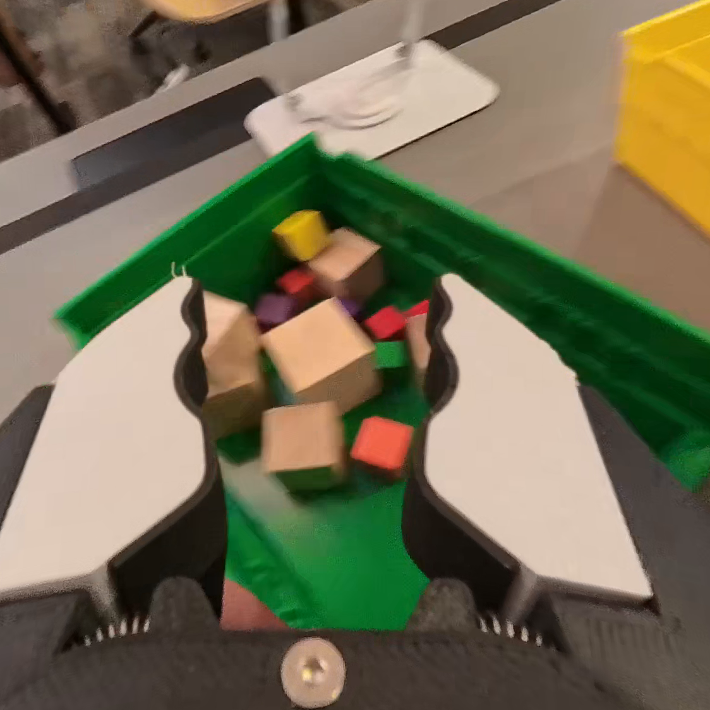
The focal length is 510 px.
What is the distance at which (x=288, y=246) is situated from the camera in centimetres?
36.3

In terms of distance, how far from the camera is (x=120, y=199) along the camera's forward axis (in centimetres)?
50.6

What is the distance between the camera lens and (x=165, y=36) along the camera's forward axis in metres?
2.26

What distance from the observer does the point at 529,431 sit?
0.08 meters

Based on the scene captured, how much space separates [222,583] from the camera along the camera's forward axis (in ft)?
0.69

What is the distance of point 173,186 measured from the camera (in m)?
0.50

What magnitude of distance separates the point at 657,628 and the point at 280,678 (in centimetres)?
4.2

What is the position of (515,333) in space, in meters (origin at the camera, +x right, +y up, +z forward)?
(0.032, 0.005, 0.106)

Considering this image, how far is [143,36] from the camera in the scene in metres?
2.30

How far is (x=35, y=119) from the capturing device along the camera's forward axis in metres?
2.01

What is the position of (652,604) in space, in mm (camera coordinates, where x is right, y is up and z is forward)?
(34, -28, 64)

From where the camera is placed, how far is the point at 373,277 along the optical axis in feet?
1.24

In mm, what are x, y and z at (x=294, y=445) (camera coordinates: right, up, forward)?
(-36, -49, 290)
